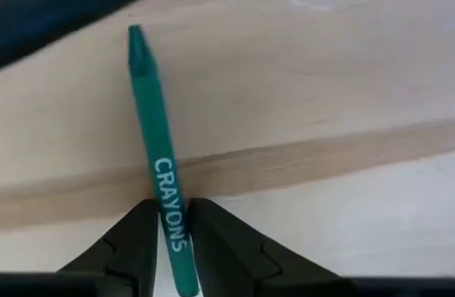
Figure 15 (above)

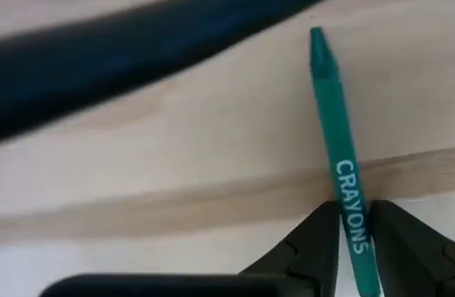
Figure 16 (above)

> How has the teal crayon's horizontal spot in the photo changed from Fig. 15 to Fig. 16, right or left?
right
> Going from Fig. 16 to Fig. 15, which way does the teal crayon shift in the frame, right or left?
left
